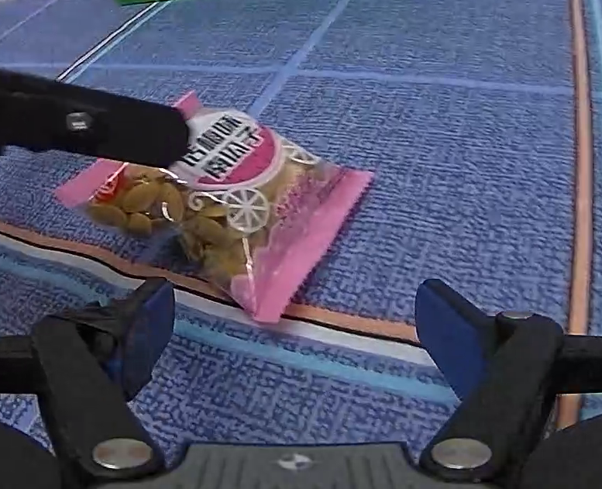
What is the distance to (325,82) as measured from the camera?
28.3 centimetres

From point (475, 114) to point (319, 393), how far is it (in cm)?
14.7

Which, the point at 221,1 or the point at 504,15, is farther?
the point at 221,1

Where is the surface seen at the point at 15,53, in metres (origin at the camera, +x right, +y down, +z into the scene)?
(-0.233, -0.147, 0.409)

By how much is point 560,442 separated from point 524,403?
1.1cm

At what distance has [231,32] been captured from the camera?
350 mm

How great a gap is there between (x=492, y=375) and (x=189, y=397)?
0.111m

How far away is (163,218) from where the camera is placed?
0.200 meters

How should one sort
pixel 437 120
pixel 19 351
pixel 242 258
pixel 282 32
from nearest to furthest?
pixel 19 351, pixel 242 258, pixel 437 120, pixel 282 32

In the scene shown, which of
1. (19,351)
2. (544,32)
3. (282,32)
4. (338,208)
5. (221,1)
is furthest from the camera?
(221,1)

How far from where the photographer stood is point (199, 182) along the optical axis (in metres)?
0.184

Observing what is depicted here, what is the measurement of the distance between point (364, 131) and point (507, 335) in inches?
6.59

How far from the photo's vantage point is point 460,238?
194 millimetres

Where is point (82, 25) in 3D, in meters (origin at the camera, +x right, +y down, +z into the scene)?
(-0.180, -0.173, 0.423)

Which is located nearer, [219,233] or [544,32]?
[219,233]

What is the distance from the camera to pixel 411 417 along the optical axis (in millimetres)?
151

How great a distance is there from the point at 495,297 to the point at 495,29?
191 mm

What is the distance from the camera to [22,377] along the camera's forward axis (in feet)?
0.278

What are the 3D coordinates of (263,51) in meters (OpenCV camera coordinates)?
(-0.022, -0.111, 0.321)

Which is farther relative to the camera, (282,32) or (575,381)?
(282,32)

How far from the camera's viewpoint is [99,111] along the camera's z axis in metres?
0.143

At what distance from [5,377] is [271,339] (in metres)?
0.102

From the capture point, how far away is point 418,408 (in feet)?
0.500
